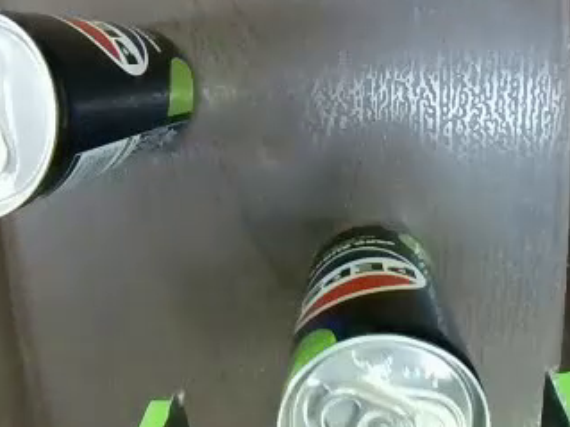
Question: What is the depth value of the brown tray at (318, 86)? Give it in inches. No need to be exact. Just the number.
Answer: 10

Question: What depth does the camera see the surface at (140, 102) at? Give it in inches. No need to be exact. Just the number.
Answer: 8

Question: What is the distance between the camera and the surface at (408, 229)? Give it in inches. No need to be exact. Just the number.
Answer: 10

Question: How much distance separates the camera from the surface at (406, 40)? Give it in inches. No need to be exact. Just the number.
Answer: 9

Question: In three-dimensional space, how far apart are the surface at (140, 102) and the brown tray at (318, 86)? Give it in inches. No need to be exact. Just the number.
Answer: 3

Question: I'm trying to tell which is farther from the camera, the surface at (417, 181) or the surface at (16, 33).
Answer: surface at (417, 181)

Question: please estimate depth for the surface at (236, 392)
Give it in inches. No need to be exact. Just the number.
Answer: 11

